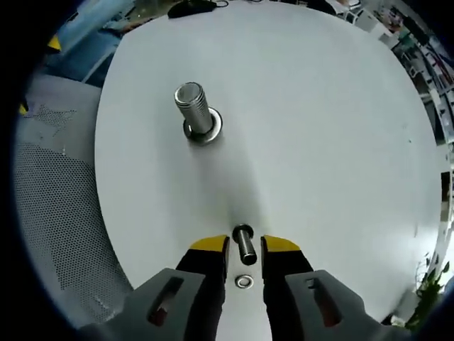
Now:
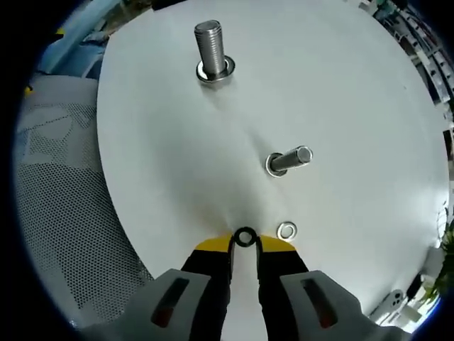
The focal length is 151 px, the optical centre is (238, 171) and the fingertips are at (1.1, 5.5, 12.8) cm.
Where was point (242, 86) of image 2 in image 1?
[231, 136]
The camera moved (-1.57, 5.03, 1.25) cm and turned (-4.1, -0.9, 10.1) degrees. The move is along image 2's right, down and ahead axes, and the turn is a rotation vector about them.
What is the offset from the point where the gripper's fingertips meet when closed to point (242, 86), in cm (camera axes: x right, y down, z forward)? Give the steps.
In image 1: (231, 136)
Lens distortion: too large to triangulate
Depth ≈ 13.4 cm
Right of the camera ≈ 0.4 cm
Down from the camera ≈ -8.5 cm
From the fingertips = (right, down, depth) − fingertips = (0.4, -8.5, 13.4) − (1.1, 5.5, 12.8) = (-0.7, -14.0, 0.6) cm
If I closed now, would that point be between the fingertips? no
